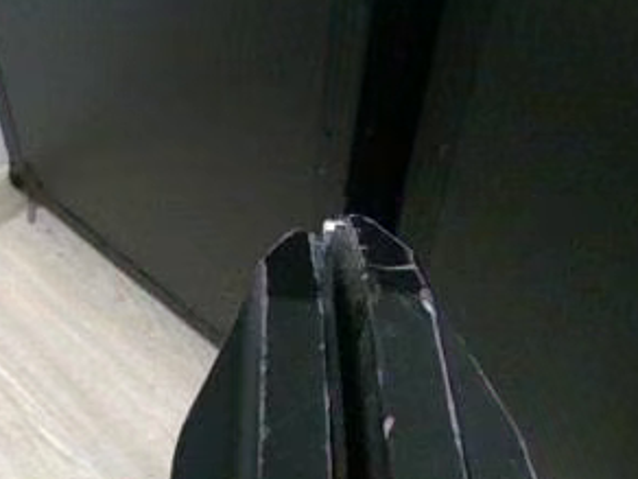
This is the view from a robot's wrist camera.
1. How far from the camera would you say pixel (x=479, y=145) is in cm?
That's 55.5 cm.
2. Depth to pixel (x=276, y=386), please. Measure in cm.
Close to 7.7 cm.
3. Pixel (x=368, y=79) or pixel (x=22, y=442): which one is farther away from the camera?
Pixel (x=22, y=442) is further.
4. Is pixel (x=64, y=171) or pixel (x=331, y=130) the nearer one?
Closer: pixel (x=331, y=130)
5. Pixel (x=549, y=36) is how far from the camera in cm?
The depth is 46.9 cm.
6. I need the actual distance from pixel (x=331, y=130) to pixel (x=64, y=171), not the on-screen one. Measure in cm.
Looks like 44.9 cm.
